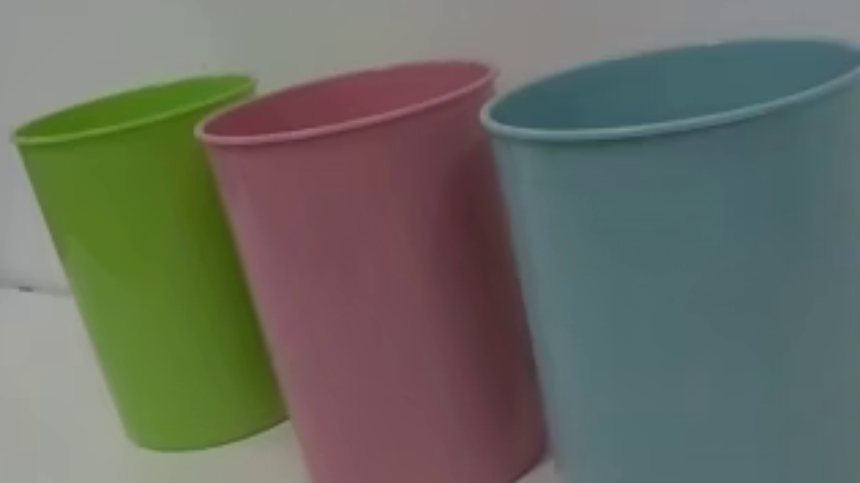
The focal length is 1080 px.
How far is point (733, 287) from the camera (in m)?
0.42
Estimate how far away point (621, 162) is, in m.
0.40
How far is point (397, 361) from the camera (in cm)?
56.1
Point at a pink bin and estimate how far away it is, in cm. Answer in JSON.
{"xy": [372, 246], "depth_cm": 53.3}
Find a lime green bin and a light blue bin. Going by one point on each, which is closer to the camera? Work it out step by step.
Lime green bin: pixel (132, 211), depth ≈ 66.0 cm
Light blue bin: pixel (692, 276), depth ≈ 41.5 cm
Compare the depths: 41.5 < 66.0
Closer: light blue bin
